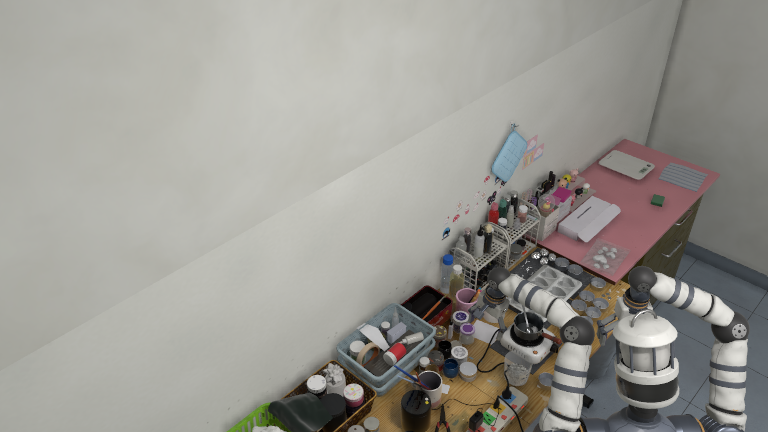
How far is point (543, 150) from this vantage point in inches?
108.03

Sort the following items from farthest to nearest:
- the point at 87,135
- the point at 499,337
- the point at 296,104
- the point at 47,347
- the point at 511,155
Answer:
the point at 511,155
the point at 499,337
the point at 296,104
the point at 47,347
the point at 87,135

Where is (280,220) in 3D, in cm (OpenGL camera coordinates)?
(-27.3, -1.2, -173.0)

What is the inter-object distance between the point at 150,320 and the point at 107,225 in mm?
297

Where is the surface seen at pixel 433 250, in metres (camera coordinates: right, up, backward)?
(0.182, -0.127, -2.405)

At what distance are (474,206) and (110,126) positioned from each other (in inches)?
59.75

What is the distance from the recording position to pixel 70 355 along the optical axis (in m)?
1.416

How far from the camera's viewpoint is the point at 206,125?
1.430 meters

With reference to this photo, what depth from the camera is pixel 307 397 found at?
6.565 ft

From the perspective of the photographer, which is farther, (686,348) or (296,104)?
(686,348)

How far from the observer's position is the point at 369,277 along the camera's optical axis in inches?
85.15

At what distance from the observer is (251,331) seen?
1832 mm

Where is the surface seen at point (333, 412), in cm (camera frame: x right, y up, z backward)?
(-15.2, -59.2, -197.4)

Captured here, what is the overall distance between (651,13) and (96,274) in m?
2.646

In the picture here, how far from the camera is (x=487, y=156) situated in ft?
7.911

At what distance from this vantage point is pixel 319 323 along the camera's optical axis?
6.760 ft

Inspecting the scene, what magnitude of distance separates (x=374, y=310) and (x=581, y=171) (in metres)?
1.429

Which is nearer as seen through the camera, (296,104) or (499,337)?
(296,104)

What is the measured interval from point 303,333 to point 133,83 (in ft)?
3.294

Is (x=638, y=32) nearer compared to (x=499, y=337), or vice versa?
(x=499, y=337)

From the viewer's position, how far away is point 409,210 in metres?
2.173

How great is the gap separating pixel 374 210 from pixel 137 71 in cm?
92.4

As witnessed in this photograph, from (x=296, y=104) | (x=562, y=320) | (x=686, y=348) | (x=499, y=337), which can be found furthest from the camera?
(x=686, y=348)
